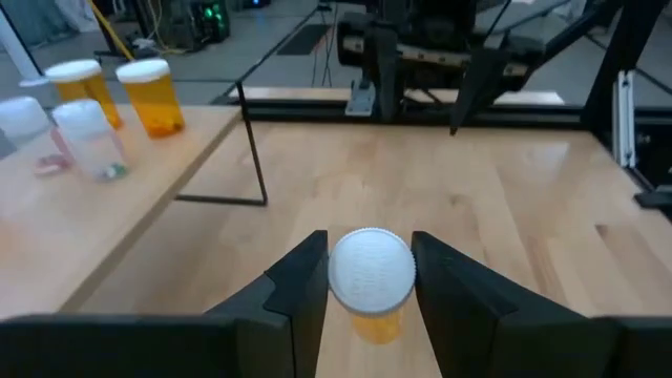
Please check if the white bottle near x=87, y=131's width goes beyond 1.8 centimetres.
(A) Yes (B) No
A

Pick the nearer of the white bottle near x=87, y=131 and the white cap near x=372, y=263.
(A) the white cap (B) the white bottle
A

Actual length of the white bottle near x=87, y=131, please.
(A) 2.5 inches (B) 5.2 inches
A

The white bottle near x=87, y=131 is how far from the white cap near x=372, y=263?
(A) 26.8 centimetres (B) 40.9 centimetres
A

